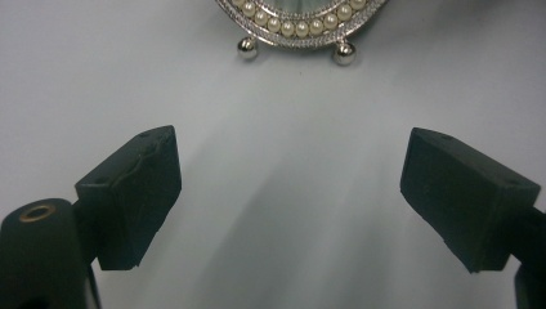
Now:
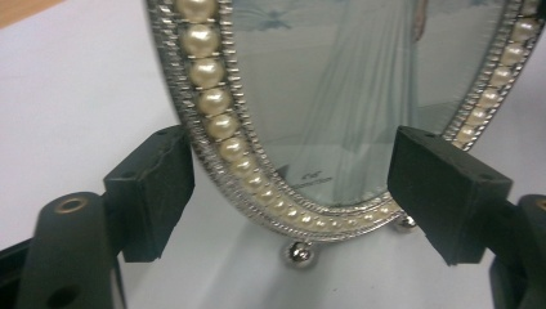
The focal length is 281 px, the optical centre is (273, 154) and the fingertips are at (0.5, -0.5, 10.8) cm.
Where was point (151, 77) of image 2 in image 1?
out of view
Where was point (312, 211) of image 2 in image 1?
[278, 9]
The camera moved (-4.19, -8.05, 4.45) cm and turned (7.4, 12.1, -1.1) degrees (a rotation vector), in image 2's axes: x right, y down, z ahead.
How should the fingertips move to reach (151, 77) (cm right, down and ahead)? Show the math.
In image 1: out of view, so can't triangulate
Depth ~ 20.0 cm
Right of the camera = (x - centre x) * depth / focal length = (151 - 273) * 20.0 / 281 = -8.7 cm
Down from the camera = (y - centre y) * depth / focal length = (77 - 154) * 20.0 / 281 = -5.5 cm
From the fingertips = (right, down, depth) - fingertips = (-8.7, -5.5, 20.0) - (0.5, -0.5, 10.8) = (-9.2, -5.0, 9.2) cm
Would the fingertips close on that exact spot? no
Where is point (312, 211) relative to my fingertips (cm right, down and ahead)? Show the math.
In image 1: (278, 9)
Lens distortion: small
Corrected for the turn = (278, 9) rotated by (-7.4, -12.1, 1.1) degrees = (222, 50)
Shift in y = 50 - 211 = -161 px
Pixels from centre = 50 - 154 = -104 px
Depth = (focal length * move down - pixels from centre * move ahead) / shift = (281 * (-8.05) - (-104) * 4.45) / (-161) = (-2262.05 - (-462.8)) / (-161) = -1799.25 / (-161) = 11.2 cm
Right of the camera = (x - centre x) * depth / focal length = (312 - 273) * 11.2 / 281 = 1.6 cm
Down from the camera = (y - centre y) * depth / focal length = (211 - 154) * 11.2 / 281 = 2.3 cm
From the fingertips = (right, down, depth) - fingertips = (1.6, 2.3, 11.2) - (0.5, -0.5, 10.8) = (1.1, 2.8, 0.4) cm
Would the fingertips close on that exact spot? no
